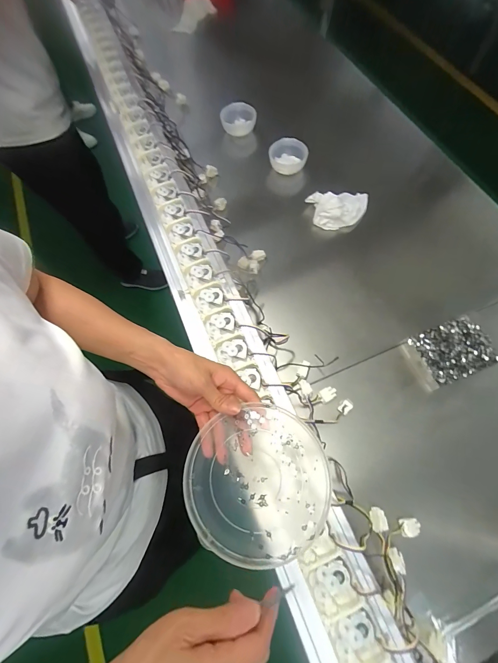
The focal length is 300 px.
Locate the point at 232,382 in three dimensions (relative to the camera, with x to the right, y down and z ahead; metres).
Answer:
(-0.021, 0.062, 0.369)

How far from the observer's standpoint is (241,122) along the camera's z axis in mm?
848

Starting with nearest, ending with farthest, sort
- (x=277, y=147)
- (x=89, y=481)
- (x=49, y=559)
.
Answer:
1. (x=49, y=559)
2. (x=89, y=481)
3. (x=277, y=147)

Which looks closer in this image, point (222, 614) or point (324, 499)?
point (222, 614)

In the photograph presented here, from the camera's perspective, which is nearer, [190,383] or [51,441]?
[51,441]

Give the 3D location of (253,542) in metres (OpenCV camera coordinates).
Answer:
(0.005, 0.220, 0.317)

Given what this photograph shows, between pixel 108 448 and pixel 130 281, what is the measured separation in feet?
4.348

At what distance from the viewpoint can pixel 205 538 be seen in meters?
0.326

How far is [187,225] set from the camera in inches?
21.65

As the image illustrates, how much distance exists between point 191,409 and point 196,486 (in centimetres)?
8.7

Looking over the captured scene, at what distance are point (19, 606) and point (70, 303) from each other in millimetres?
300

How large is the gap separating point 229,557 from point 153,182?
618 mm

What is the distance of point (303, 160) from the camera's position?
30.65 inches

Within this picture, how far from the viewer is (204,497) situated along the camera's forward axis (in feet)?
1.118

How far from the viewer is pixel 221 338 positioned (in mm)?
467

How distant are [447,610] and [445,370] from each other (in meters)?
0.369

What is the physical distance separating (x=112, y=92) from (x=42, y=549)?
0.887 m

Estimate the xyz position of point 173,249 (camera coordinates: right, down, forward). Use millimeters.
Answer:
(-133, -144, 536)

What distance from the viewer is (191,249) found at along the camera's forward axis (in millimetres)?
526

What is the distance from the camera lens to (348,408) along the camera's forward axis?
53.5cm

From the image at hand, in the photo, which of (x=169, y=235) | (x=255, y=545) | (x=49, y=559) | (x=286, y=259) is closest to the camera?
(x=49, y=559)

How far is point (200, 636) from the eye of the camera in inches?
9.36
